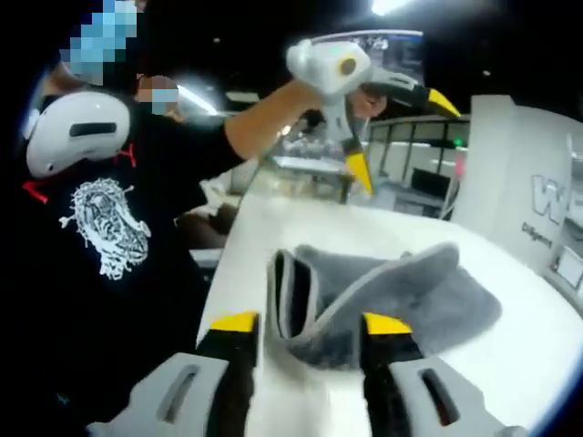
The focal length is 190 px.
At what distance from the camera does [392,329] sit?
0.082 m

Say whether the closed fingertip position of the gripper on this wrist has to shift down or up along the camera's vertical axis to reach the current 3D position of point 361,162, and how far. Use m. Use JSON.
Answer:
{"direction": "up", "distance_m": 0.129}

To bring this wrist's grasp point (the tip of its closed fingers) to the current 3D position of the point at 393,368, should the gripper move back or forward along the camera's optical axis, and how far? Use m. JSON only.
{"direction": "back", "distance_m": 0.077}

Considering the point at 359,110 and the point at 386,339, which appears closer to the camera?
the point at 386,339

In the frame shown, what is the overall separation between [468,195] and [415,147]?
2188 mm

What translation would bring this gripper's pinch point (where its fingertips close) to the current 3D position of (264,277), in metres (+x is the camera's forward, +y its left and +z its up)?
(0.108, 0.061, -0.009)

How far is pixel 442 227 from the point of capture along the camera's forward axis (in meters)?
0.698

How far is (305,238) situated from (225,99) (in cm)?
561.3

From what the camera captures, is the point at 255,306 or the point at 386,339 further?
the point at 255,306

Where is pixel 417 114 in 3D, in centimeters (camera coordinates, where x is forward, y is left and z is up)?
(330.6, -259.5, 257.1)

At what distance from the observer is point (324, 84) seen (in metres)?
0.179

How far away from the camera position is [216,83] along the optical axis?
324.7cm

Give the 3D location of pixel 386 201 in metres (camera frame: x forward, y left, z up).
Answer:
(2.184, -1.001, 0.303)

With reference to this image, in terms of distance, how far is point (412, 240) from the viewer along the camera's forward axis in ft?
1.492

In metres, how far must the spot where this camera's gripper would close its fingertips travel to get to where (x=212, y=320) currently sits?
0.106

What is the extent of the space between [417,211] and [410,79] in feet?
7.942

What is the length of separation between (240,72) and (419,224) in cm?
428.2

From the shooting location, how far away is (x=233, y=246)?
11.43 inches

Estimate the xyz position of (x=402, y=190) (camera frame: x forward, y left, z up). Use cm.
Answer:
(212.9, -120.1, 44.0)

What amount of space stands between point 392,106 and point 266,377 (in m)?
5.572

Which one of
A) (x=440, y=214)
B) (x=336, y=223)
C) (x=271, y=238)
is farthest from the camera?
(x=440, y=214)

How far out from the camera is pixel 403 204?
6.927 ft

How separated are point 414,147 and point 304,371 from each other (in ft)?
15.319

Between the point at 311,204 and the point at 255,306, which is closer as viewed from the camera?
the point at 255,306

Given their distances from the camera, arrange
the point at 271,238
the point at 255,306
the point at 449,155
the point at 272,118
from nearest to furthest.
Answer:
the point at 255,306 < the point at 272,118 < the point at 271,238 < the point at 449,155

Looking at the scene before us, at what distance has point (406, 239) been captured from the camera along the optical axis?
45.7cm

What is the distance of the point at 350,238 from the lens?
1.323 ft
